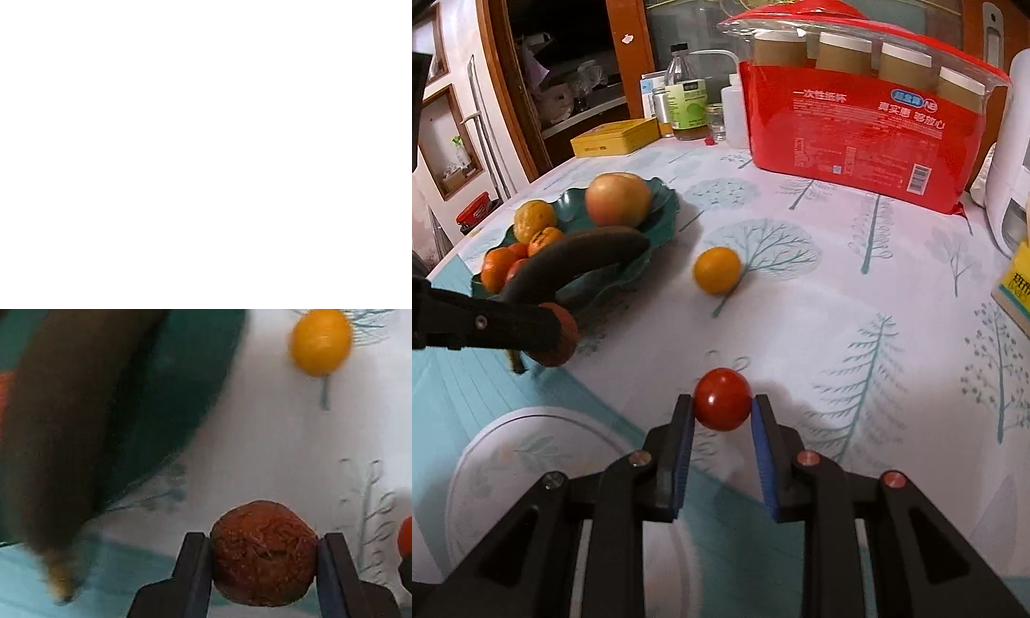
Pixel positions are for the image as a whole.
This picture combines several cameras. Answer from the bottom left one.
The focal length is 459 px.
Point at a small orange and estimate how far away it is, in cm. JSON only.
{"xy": [320, 340], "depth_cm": 21.3}
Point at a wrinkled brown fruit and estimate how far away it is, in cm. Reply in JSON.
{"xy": [264, 552], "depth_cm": 11.7}
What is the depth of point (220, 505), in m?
0.20
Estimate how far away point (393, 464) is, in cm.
23.8
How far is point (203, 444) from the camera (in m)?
0.20
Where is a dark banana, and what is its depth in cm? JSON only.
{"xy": [81, 390], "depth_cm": 13.2}
